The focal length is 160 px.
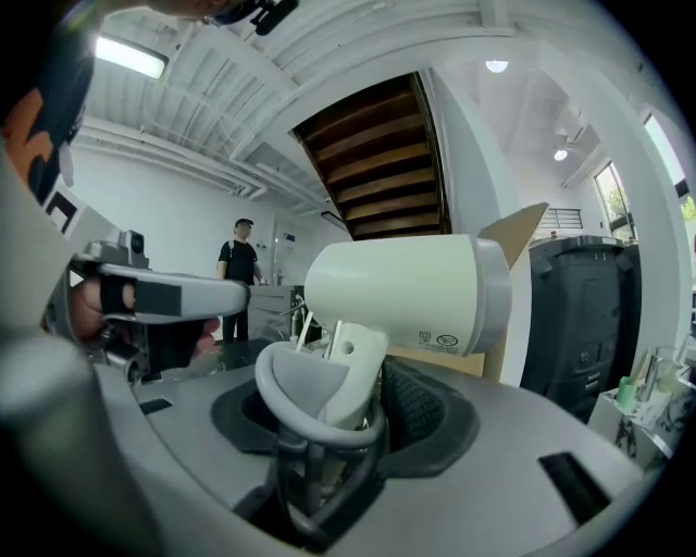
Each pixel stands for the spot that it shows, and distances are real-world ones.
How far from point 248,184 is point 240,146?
2.418ft

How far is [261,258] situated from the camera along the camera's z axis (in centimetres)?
258.5

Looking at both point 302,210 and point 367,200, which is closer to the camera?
point 367,200

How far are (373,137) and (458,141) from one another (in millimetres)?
829

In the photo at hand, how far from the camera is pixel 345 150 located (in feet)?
4.852

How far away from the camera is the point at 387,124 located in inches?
48.16

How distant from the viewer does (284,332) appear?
0.906 metres

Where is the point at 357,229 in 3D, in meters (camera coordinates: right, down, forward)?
(0.142, -0.691, 2.377)

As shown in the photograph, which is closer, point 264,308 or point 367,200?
point 264,308

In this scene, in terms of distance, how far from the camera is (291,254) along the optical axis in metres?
3.114

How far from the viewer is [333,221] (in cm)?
330.8

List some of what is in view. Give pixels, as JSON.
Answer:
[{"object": "hair dryer", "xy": [409, 291]}]

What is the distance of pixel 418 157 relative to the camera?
134.0 centimetres

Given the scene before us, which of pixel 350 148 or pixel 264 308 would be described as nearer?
pixel 264 308

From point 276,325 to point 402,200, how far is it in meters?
1.864

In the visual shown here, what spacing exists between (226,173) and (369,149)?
181.2 centimetres

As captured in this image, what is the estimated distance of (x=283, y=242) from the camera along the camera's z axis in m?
2.943

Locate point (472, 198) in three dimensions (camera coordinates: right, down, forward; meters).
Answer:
(0.776, -0.479, 0.821)
